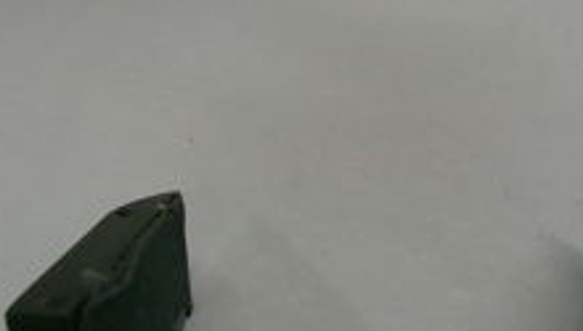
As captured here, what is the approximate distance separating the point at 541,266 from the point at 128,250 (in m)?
0.081

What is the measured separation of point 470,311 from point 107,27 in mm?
111

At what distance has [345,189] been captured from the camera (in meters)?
0.124

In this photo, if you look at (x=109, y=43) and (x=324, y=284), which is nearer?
(x=324, y=284)

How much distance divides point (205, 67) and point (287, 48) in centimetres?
2.0

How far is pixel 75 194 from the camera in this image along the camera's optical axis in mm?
128

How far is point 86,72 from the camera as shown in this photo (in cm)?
14.5

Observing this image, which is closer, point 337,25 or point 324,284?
point 324,284

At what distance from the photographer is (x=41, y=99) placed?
0.142 m

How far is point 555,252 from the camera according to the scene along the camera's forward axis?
11.3 centimetres

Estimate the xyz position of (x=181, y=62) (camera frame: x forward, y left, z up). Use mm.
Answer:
(145, 26, 25)

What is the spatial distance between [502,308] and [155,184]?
77mm

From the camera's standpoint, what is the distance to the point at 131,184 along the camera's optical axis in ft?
0.422

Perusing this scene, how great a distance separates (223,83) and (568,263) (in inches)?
3.40

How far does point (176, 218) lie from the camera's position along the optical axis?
0.316 ft

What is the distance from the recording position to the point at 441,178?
12.4cm

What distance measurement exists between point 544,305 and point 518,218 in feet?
0.063

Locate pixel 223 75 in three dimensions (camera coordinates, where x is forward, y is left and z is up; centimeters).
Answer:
(13.9, 1.5, 2.1)

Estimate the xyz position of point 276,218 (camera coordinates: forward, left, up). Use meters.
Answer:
(0.122, 0.003, -0.011)

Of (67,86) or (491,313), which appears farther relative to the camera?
(67,86)

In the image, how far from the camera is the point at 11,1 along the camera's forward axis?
6.26 inches
